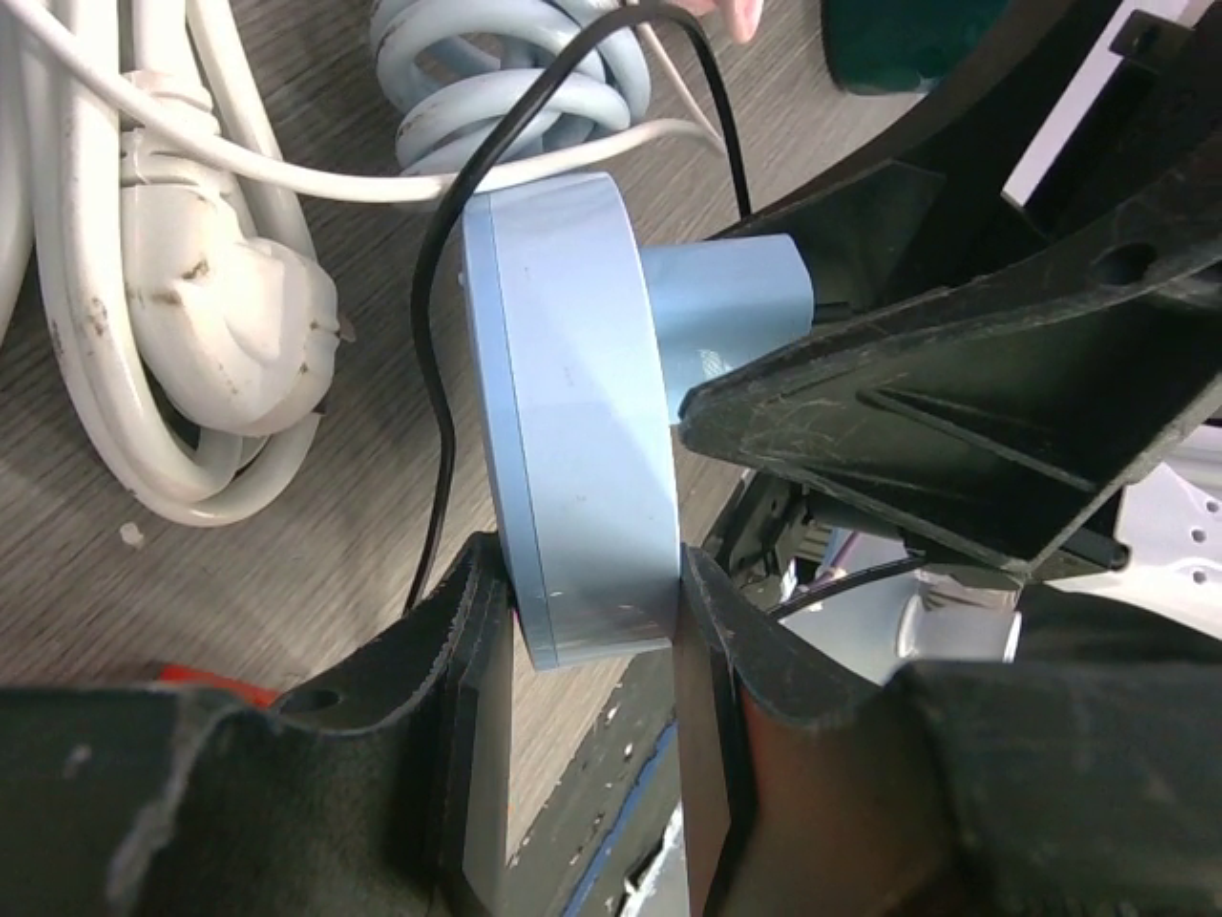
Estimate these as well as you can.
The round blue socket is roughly 2.8 cm across.
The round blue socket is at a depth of 11.4 cm.
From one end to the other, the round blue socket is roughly 8.4 cm.
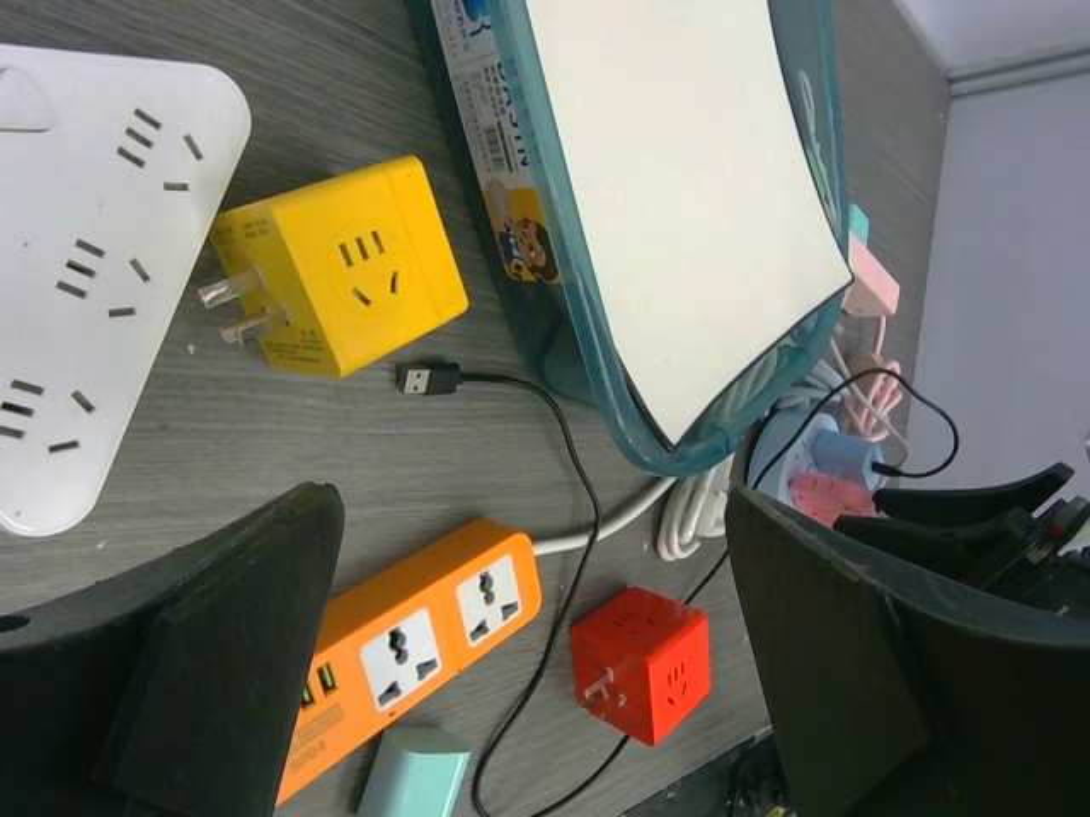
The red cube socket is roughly 8.9 cm across.
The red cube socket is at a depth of 36.7 cm.
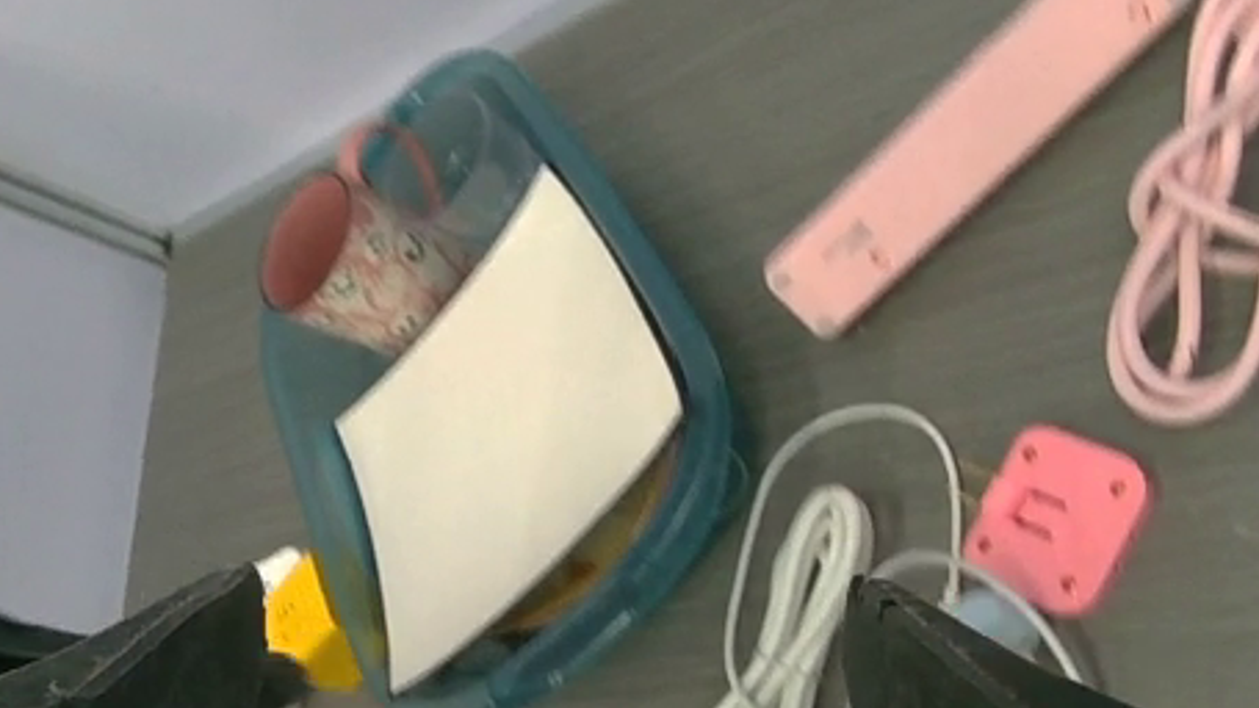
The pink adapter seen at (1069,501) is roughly 5.7 cm across.
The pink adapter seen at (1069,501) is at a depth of 41.2 cm.
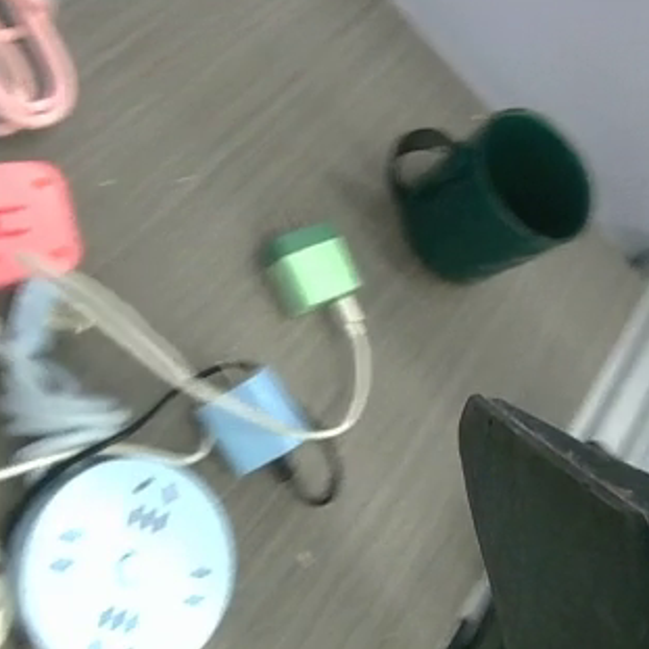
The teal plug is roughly 4.6 cm across.
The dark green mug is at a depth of 52.6 cm.
